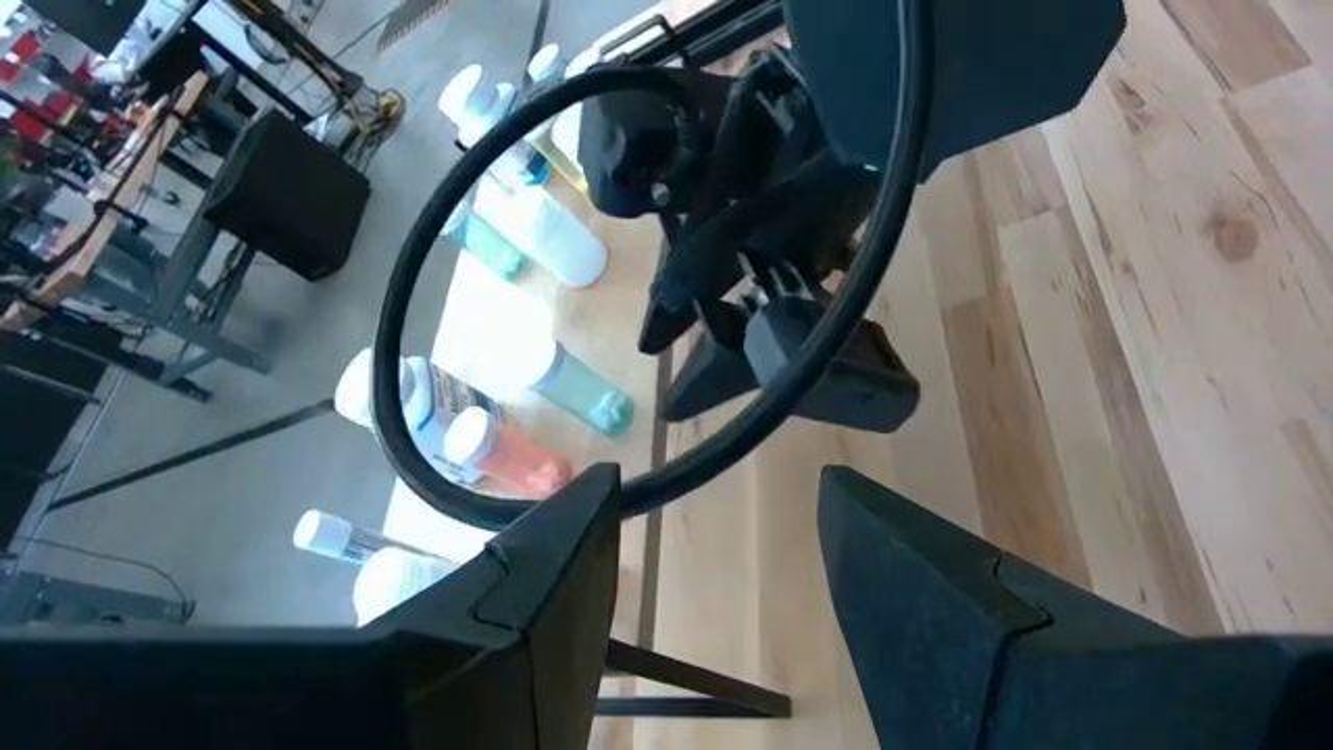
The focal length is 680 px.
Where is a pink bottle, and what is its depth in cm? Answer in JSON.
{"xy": [488, 446], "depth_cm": 29.9}
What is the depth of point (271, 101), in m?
3.669
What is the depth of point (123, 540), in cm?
301.6
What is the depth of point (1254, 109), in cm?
38.5
